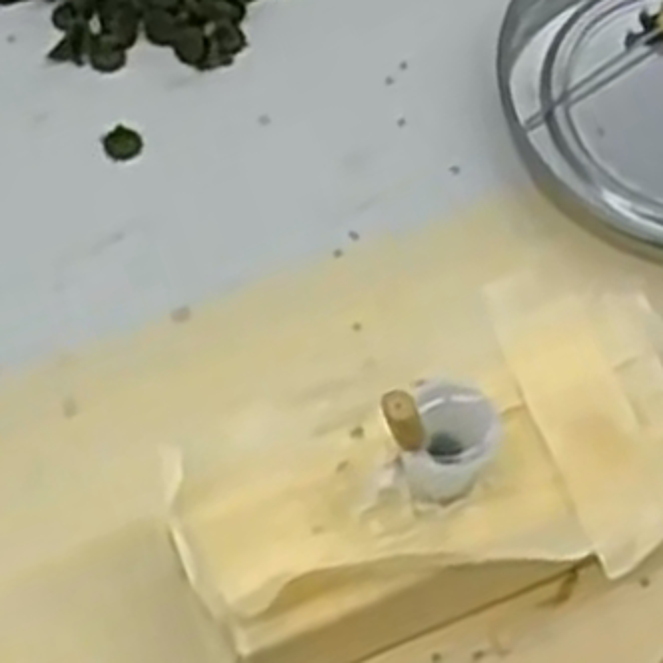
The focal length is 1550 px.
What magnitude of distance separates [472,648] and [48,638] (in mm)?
69

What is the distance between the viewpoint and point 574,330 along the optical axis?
246 mm

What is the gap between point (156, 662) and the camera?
10.06 inches

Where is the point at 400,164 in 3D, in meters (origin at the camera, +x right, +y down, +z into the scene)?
(0.013, -0.032, 0.299)

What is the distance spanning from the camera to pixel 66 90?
0.304 m

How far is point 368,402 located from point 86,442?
5.9 centimetres

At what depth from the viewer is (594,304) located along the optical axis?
24.9cm

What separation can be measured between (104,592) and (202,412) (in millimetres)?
36

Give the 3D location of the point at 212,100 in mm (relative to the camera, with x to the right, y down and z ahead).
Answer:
(-23, -45, 304)

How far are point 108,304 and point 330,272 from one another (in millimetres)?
41

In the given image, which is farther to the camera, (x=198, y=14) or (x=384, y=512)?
(x=198, y=14)

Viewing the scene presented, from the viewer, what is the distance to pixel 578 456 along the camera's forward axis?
0.778 ft

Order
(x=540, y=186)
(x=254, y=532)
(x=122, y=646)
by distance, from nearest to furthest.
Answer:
(x=254, y=532), (x=122, y=646), (x=540, y=186)

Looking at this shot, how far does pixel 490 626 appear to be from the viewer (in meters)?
0.259

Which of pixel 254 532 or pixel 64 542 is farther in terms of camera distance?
pixel 64 542

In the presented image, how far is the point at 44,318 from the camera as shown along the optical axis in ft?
0.927

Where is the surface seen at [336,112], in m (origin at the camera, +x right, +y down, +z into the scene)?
(0.001, -0.043, 0.304)

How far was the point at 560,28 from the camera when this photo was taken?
1.015 ft

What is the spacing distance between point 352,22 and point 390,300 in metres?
0.064

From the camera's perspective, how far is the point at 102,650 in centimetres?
25.6

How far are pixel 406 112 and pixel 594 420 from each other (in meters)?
0.090

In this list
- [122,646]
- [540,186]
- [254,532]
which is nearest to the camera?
[254,532]
